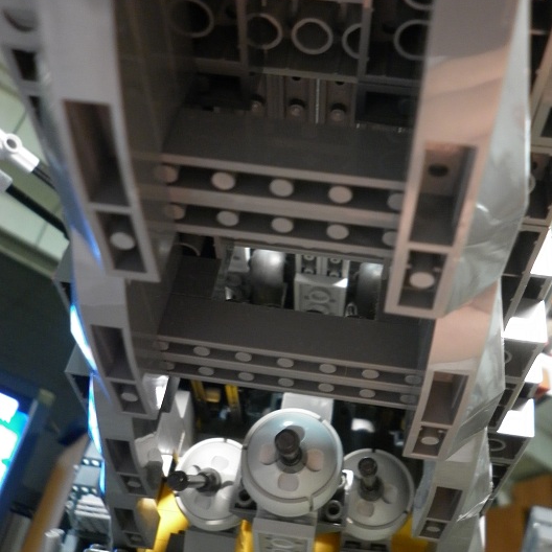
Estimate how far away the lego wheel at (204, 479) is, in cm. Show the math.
Opposite edges: (208, 439), (208, 532)
Real span ≈ 2.8 cm
Apparent span = 532 - 439 = 93 px
Focal length ≈ 680 px
Depth = focal length · real span / apparent span = 680 · 2.8 / 93 = 20.5 cm
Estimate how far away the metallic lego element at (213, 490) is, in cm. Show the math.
Opposite edges: (211, 438), (211, 532)
Real span ≈ 2.9 cm
Apparent span = 532 - 438 = 94 px
Depth = focal length · real span / apparent span = 680 · 2.9 / 94 = 21.0 cm
